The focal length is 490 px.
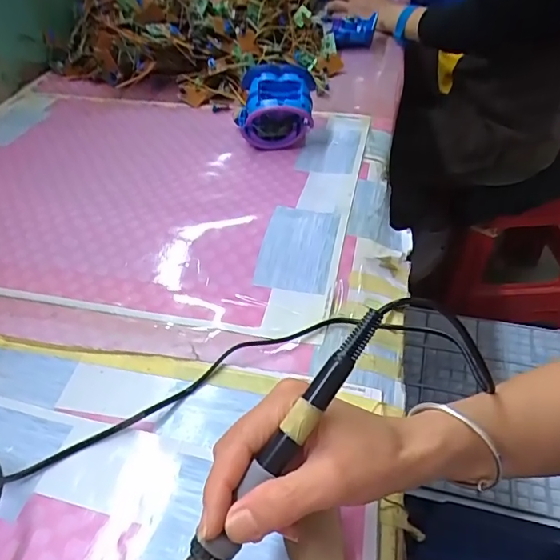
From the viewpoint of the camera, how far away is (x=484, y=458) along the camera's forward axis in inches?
11.51

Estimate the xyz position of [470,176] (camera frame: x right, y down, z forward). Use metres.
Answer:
(0.364, -0.198, 0.931)

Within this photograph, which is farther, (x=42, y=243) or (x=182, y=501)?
(x=42, y=243)

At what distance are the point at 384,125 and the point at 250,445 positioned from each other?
0.540m

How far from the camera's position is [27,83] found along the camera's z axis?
78.0 cm

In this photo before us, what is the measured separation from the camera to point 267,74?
59.3 centimetres

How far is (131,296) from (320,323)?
0.587 feet

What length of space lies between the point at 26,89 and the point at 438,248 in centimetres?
95.8

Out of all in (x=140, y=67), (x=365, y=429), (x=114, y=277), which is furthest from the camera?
(x=140, y=67)

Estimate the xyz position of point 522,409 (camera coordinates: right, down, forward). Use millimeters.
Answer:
(154, 82, 311)

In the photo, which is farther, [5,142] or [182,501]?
[5,142]

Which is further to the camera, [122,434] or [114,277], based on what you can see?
[114,277]

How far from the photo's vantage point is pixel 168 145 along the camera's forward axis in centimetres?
62.7

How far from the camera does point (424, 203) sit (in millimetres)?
1107

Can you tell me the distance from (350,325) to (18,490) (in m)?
0.273

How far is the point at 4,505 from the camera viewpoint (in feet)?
1.045

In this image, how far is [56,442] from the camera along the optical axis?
350 mm

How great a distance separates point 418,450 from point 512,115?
0.758 metres

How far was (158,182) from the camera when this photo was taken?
0.562 metres

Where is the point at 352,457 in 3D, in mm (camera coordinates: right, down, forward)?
(35, 86, 237)

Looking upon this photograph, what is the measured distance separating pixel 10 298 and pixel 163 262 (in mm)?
147

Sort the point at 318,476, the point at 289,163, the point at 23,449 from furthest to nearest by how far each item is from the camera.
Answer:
1. the point at 289,163
2. the point at 23,449
3. the point at 318,476

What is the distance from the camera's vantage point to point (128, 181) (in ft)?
1.848
